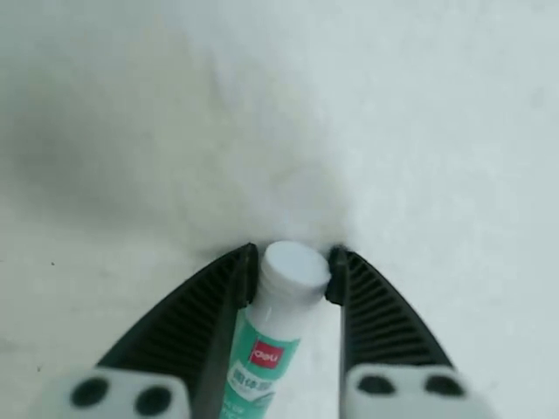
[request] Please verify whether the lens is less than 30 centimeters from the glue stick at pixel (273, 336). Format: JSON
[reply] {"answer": true}
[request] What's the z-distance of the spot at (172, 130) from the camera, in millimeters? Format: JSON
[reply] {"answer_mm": 117}
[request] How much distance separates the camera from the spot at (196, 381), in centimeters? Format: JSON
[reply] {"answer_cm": 8.0}
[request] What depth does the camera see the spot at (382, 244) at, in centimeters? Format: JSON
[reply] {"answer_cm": 13.0}
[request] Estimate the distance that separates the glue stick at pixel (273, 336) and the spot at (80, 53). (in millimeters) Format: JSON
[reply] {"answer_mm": 101}
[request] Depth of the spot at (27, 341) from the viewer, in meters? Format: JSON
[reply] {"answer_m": 0.148}
